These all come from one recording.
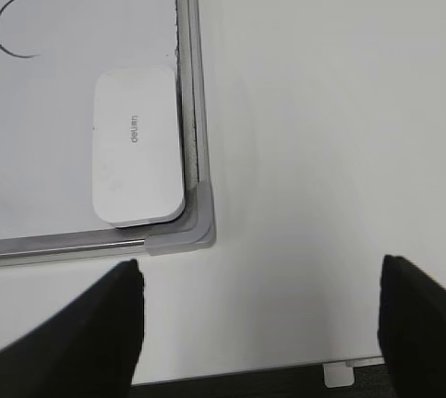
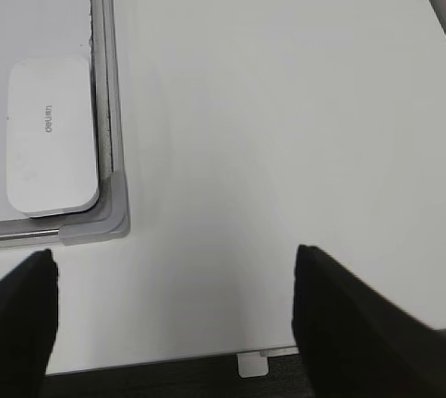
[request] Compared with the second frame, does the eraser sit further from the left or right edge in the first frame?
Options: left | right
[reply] left
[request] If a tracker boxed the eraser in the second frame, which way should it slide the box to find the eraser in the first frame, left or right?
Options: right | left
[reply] right
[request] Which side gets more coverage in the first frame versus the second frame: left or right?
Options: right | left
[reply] left
